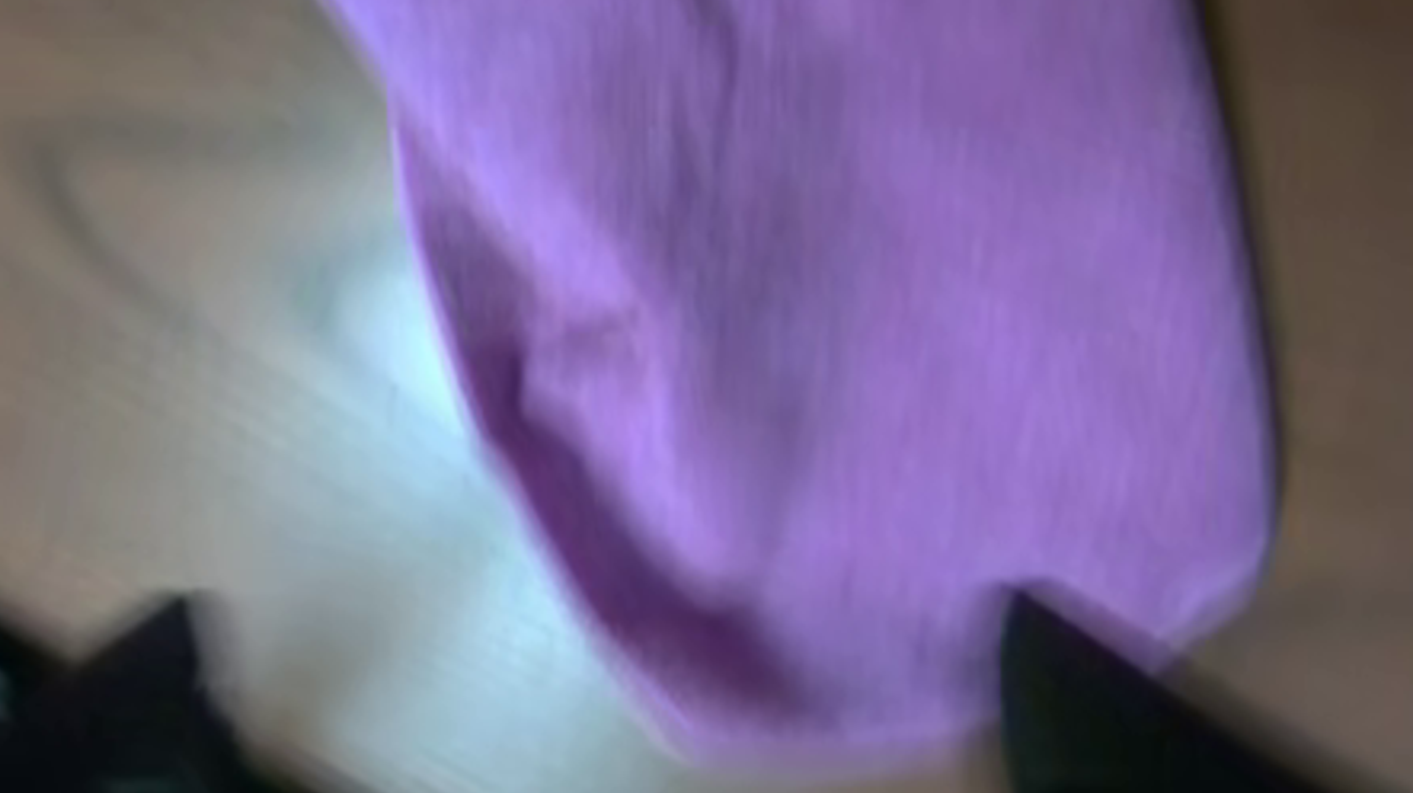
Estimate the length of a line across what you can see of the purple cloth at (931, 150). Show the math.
Real size ~ 16.6 cm
Edge pixels: (431, 281), (1205, 79)
Size in the image = sqrt((1205 - 431)**2 + (281 - 79)**2) = 800 px
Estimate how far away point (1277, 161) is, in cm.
20.8
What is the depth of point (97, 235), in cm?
30.3
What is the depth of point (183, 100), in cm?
28.3
